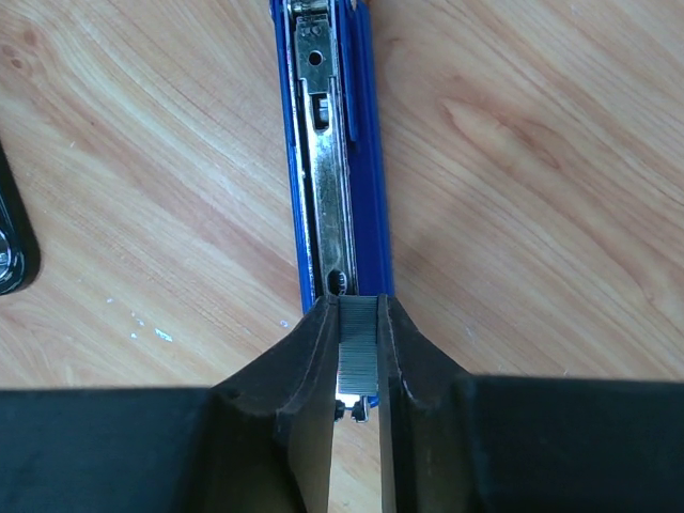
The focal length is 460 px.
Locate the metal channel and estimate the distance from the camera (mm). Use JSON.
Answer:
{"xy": [327, 192], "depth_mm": 147}

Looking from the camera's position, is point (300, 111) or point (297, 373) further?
point (300, 111)

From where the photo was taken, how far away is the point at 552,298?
17.3 centimetres

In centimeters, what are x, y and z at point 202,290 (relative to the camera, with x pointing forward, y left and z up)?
(19.1, 5.7, -1.4)

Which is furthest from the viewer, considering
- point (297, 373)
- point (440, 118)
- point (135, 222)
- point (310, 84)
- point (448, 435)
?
point (135, 222)

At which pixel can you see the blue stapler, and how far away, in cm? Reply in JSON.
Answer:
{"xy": [336, 149], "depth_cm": 14.4}

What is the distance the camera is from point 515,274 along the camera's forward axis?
0.567 feet

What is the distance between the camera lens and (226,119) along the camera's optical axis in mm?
173

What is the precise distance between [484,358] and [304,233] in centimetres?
9.0

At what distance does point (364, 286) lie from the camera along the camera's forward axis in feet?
0.52

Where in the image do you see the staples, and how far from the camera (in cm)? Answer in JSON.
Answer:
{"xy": [359, 344], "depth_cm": 14.2}

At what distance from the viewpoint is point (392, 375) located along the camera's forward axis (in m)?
0.08

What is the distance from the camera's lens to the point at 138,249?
0.625 feet

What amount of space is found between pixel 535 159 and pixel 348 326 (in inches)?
3.55

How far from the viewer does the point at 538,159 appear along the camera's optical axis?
16.2cm

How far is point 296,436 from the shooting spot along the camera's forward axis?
5.8cm

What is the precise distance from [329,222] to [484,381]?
116mm

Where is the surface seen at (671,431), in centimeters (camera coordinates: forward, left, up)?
(3.1, -2.3, -1.2)

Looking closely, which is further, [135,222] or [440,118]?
[135,222]

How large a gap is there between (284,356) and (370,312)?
0.05 metres
